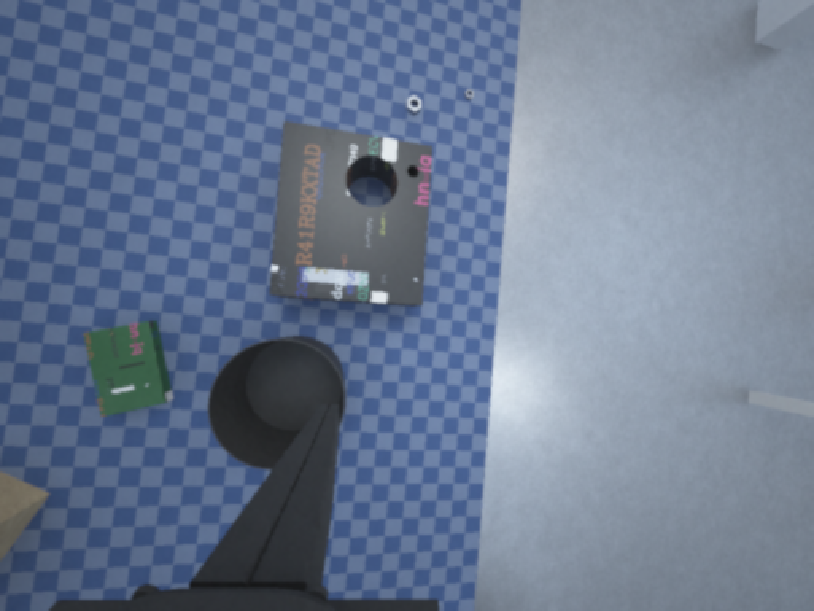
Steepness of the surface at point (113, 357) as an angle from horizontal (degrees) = 0
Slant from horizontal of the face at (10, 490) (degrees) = 90
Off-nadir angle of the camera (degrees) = 10
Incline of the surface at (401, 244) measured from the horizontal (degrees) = 0
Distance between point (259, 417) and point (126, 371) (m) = 0.129
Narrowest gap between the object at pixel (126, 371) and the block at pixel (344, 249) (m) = 0.121
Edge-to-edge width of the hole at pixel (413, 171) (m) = 0.013
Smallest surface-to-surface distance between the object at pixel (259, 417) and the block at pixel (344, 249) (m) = 0.038
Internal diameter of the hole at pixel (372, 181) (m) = 0.052
